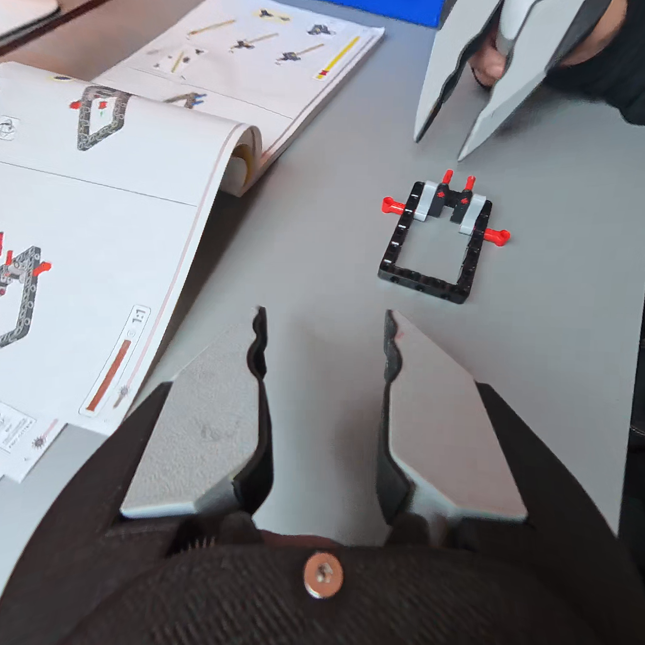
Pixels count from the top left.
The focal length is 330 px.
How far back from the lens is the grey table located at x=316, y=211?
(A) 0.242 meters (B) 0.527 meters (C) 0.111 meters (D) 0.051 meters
(A)

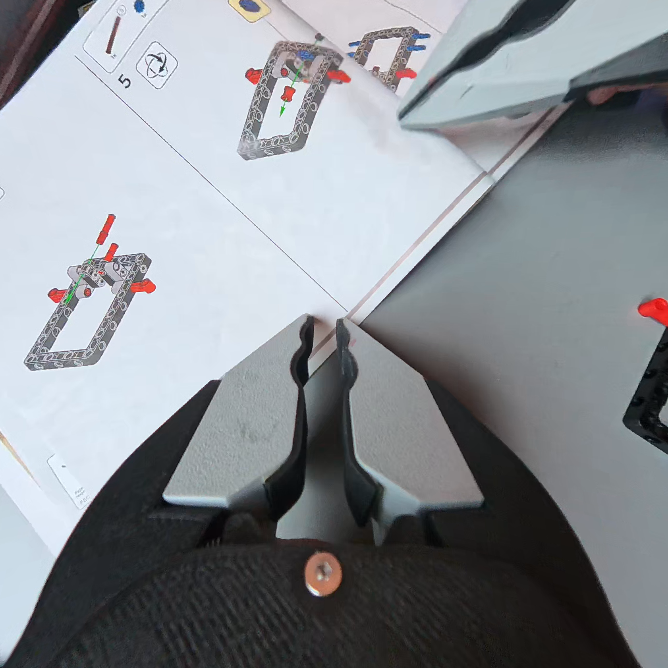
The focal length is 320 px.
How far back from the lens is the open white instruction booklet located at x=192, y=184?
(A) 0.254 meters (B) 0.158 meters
(B)

